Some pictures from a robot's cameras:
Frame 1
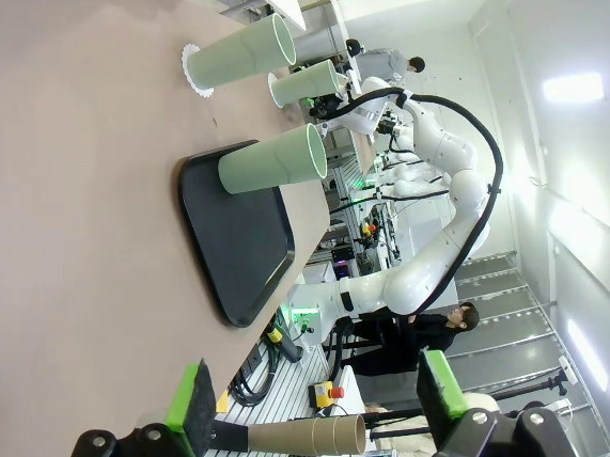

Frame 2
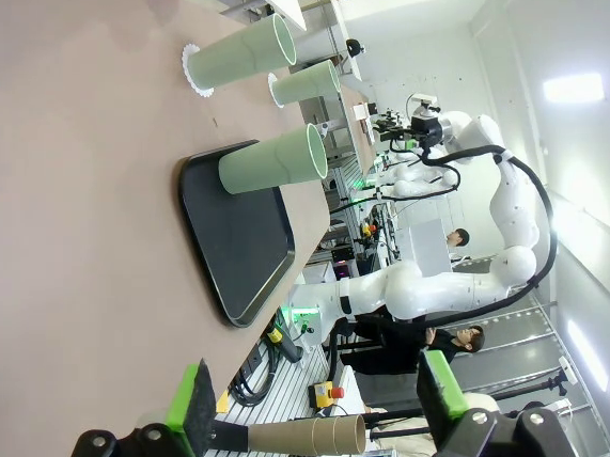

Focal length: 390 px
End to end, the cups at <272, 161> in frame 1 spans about 17.1 centimeters.
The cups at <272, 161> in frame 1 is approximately 7.1 centimeters in width.
